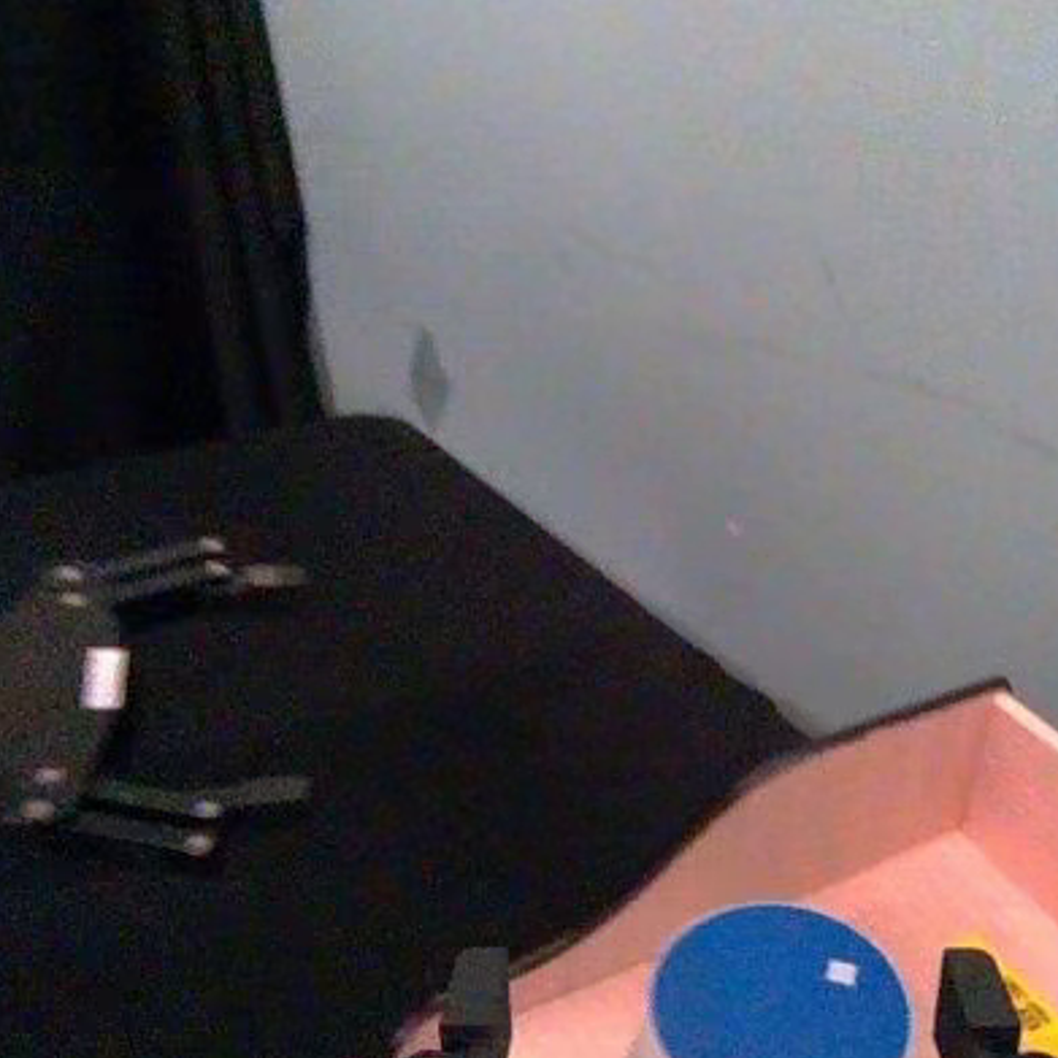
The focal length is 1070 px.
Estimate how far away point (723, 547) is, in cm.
52.3
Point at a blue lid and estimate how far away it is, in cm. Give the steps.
Position in the image: (780, 1010)
Opposite edges: (653, 1012), (907, 1012)
Span in pixels = 907 - 653 = 254 px
Physical span ~ 4.9 cm
Depth = focal length * physical span / span in pixels = 1070 * 4.9 / 254 = 20.6 cm
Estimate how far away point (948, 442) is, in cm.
38.5
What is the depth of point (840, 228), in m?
0.394
